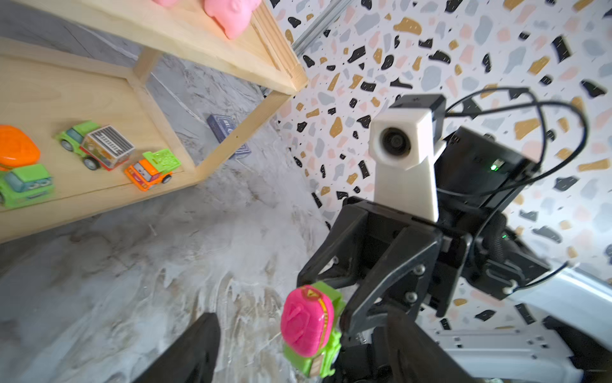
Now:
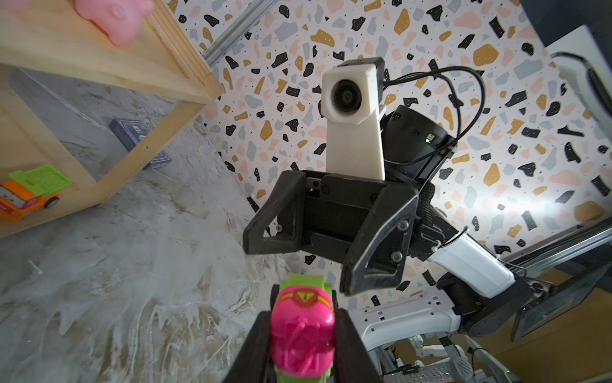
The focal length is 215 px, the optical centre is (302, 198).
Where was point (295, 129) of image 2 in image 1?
[366, 126]
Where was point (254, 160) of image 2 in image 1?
[322, 157]
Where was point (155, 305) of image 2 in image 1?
[230, 279]
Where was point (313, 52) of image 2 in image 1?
[394, 43]
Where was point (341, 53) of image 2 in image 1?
[429, 40]
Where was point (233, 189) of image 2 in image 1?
[300, 184]
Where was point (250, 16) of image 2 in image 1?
[330, 13]
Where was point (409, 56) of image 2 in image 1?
[522, 36]
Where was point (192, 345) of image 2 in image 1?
[256, 322]
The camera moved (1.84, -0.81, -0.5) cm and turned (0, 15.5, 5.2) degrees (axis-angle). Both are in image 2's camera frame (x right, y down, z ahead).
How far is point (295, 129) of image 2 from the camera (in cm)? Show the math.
Same point in image 1: (366, 126)
Lens distortion: small
Without the rotation = (366, 126) rotated by (0, -15.5, -5.2) degrees = (300, 126)
Parallax in x = 300 − 295 = 5 px, too small to triangulate
Depth ≈ 69.2 cm
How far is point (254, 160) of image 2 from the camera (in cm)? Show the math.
Same point in image 1: (322, 157)
Lens distortion: small
Without the rotation = (322, 157) rotated by (0, -15.5, -5.2) degrees = (260, 157)
Parallax in x = 260 − 254 = 6 px, too small to triangulate
Depth ≈ 72.7 cm
